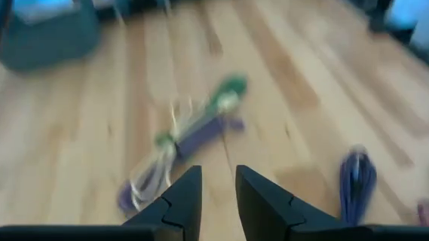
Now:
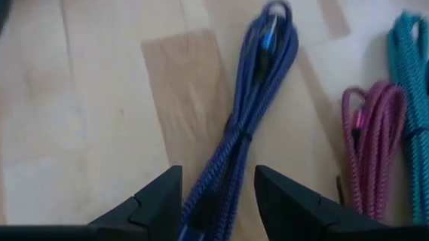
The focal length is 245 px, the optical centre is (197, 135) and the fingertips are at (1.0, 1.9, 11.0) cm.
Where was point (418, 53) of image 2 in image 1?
out of view
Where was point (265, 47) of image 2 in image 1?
[355, 178]
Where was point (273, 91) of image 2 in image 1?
[366, 203]
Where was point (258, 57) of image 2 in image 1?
[352, 184]
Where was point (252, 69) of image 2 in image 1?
[350, 191]
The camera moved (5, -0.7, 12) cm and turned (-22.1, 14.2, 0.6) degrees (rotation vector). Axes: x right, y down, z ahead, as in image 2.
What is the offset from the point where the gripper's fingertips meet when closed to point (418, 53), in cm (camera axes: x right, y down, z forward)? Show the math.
Same point in image 1: out of view, so can't triangulate
Depth ≈ 14.1 cm
Right of the camera ≈ 12.9 cm
Down from the camera ≈ -4.8 cm
From the fingertips = (right, down, depth) - fingertips = (12.9, -4.8, 14.1) - (1.0, 1.9, 11.0) = (11.9, -6.7, 3.1) cm
Between the fingers? no
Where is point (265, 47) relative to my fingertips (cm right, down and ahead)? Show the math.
Same point in image 1: (355, 178)
Lens distortion: small
Corrected for the turn = (355, 178) rotated by (22.1, -14.2, -0.6) degrees = (280, 81)
Parallax in y = 81 - 47 = 34 px
Pixels from centre = 81 - 135 = -54 px
Depth = (focal length * move down - pixels from centre * move ahead) / parallax = (245 * (-0.7) - (-54) * 12) / 34 = (-171.5 - (-648)) / 34 = 476.5 / 34 = 14.0 cm
Right of the camera = (x - centre x) * depth / focal length = (265 - 197) * 14.0 / 245 = 3.9 cm
Down from the camera = (y - centre y) * depth / focal length = (47 - 135) * 14.0 / 245 = -5.0 cm
From the fingertips = (right, down, depth) - fingertips = (3.9, -5.0, 14.0) - (1.0, 1.9, 11.0) = (2.9, -6.9, 3.0) cm
Between the fingers? no
